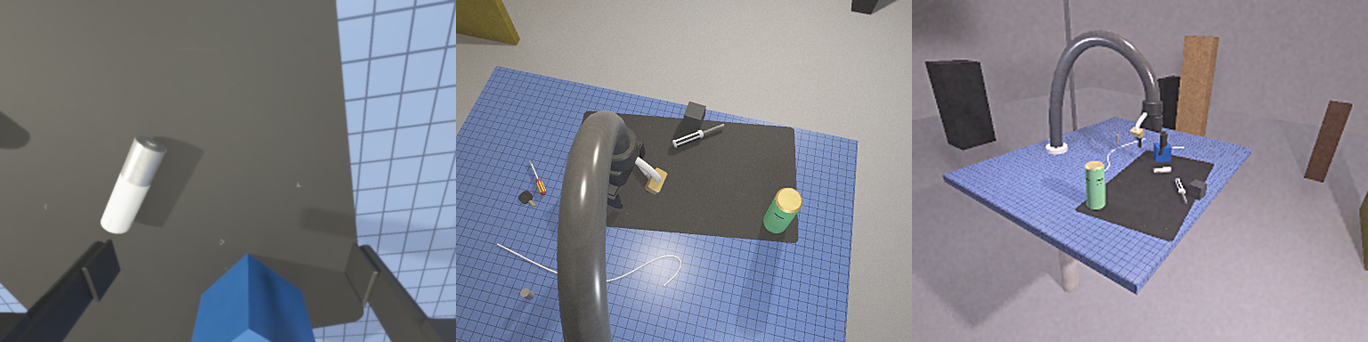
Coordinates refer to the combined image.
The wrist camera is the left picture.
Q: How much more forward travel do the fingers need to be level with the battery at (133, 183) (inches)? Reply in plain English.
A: Along the tool axis, the battery at (133, 183) sits beyond the tool tip by 1.9 in.
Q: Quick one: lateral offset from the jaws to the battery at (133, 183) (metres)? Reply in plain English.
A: The left-right offset of the battery at (133, 183) with respect to the end effector is 0.060 m to the left.
